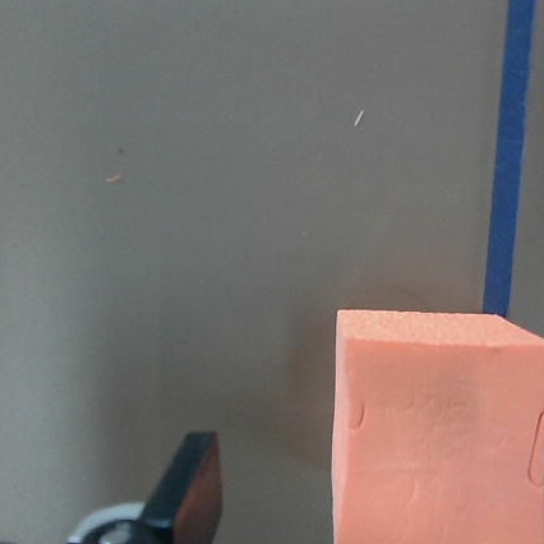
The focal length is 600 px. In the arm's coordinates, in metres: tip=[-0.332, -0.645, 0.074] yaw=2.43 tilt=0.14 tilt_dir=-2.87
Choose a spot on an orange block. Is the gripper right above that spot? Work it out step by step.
Orange block: at (443, 392)
Going straight down, the gripper lands at: (395, 447)
Gap right in the picture ≈ 0.012 m
Gap up in the picture ≈ 0.015 m
Picture right, in the arm's axes = (cos(yaw), sin(yaw)) = (cos(2.43), sin(2.43)) = (-0.757, 0.653)
Picture up, in the arm's axes = (-sin(yaw), cos(yaw)) = (-0.653, -0.757)
Move = gap right × picture right + gap up × picture up = 0.012 × (-0.757, 0.653) + 0.015 × (-0.653, -0.757) = (-0.019, -0.004) m
Target = tip + move = (-0.332, -0.645) + (-0.019, -0.004) = (-0.351, -0.649) m
Distance to move = √((-0.019)² + (-0.004)²) = 0.019 m
Lined up (within 0.02 m)? 0.019 < 0.02, so yes
